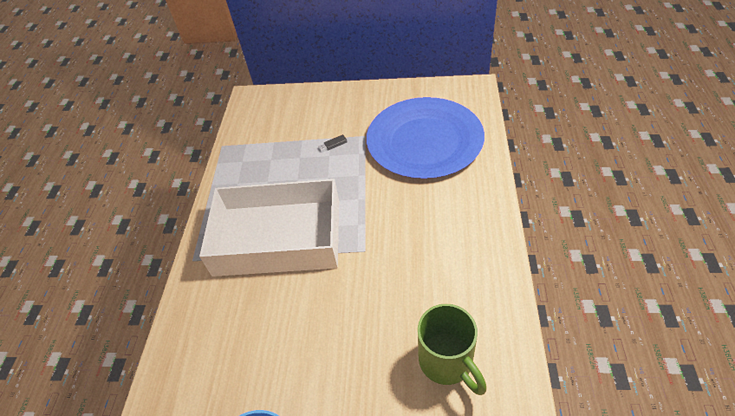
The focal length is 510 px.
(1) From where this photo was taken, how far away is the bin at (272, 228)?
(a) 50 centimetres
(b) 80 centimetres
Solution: (b)
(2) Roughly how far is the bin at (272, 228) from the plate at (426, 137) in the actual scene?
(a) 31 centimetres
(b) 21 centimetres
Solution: (a)
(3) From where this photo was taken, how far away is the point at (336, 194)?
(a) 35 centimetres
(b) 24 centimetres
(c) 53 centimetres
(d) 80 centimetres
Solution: (d)
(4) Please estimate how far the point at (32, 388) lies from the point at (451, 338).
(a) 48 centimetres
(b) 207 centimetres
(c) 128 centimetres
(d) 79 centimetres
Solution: (c)
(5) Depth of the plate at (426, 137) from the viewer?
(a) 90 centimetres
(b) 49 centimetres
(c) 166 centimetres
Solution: (a)
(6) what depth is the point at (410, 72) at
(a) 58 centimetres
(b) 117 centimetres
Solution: (b)
